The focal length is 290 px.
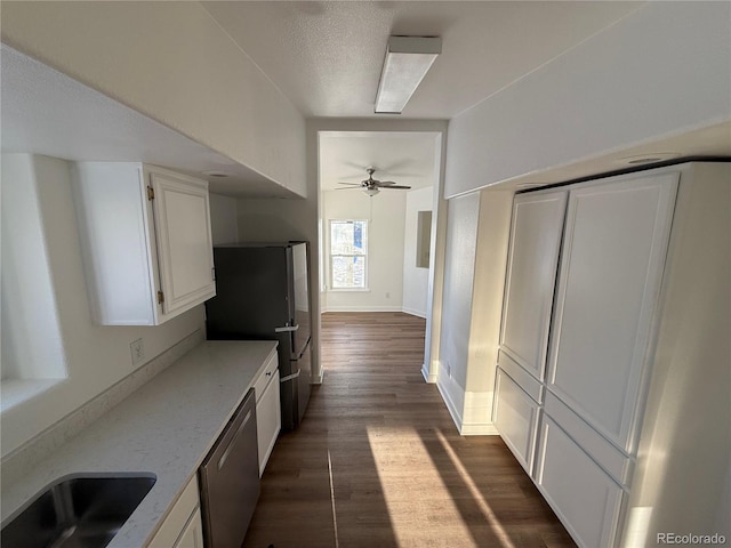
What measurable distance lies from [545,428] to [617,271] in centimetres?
112

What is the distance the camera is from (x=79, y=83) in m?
0.57

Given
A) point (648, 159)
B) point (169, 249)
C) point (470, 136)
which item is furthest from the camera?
point (470, 136)

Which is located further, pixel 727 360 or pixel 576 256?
pixel 576 256

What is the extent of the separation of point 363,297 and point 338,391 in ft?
10.7

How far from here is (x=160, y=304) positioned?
1367 millimetres

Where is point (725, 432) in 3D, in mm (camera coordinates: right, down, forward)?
(1535, 674, 1237)

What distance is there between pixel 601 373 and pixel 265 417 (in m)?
2.07

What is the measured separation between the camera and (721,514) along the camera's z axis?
1.28 meters

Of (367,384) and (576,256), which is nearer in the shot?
(576,256)

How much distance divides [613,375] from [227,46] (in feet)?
7.70

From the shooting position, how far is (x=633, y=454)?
1.29m

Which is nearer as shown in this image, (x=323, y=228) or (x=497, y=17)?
(x=497, y=17)

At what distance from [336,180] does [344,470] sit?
4371 mm

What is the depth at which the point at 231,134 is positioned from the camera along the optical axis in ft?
4.08

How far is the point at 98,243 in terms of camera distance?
51.8 inches

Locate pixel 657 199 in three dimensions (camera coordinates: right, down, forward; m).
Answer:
(1.19, -0.31, 1.19)

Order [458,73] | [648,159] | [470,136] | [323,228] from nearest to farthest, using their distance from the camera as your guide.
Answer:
1. [648,159]
2. [458,73]
3. [470,136]
4. [323,228]

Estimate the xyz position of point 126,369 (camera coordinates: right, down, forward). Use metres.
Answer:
(-1.29, 0.52, 1.57)

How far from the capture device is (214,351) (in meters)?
2.16

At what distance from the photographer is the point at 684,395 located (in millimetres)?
1219

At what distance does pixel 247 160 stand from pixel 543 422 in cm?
235

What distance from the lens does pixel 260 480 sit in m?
2.06
